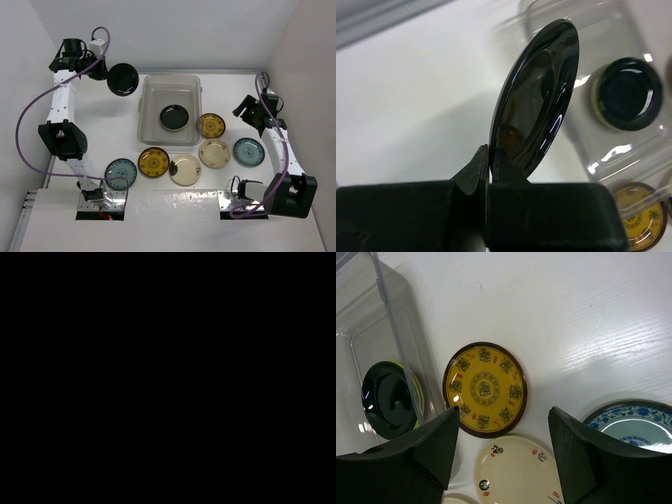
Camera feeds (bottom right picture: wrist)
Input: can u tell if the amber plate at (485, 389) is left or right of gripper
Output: Pretty sure it's left.
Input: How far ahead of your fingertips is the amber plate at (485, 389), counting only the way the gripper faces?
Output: Around 0.126 m forward.
